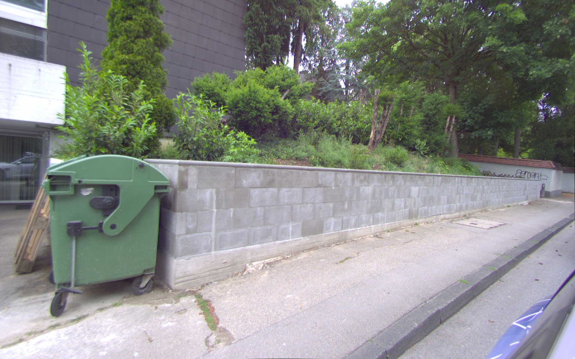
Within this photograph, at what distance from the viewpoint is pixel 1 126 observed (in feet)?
26.6

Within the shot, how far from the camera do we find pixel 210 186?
3567mm

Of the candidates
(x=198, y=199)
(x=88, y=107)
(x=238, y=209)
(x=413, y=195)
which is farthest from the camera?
(x=413, y=195)

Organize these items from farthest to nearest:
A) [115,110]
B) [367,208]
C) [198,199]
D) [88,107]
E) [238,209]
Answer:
1. [367,208]
2. [115,110]
3. [88,107]
4. [238,209]
5. [198,199]

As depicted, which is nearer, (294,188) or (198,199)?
(198,199)

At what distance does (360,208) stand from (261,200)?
230cm

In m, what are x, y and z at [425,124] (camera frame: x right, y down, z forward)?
(6.40, -2.23, 13.42)

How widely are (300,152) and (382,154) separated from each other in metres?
4.09

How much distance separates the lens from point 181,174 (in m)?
3.33

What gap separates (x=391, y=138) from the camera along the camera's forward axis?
453 inches

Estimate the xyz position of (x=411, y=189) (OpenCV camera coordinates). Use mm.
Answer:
(2941, 297, 6853)

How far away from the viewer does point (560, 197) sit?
59.3ft

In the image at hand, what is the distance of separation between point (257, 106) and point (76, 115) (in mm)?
3204

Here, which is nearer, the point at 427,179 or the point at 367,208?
the point at 367,208

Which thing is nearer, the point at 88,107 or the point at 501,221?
the point at 88,107

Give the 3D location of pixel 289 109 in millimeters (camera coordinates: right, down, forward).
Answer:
(131, -1441, 6662)

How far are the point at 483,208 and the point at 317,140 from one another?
6691 millimetres

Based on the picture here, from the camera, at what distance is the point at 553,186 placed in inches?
737

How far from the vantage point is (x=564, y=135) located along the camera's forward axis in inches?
751

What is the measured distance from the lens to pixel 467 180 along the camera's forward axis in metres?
9.20

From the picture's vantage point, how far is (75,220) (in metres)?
2.69

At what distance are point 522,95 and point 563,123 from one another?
22.9ft

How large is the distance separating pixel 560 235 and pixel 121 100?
1014cm
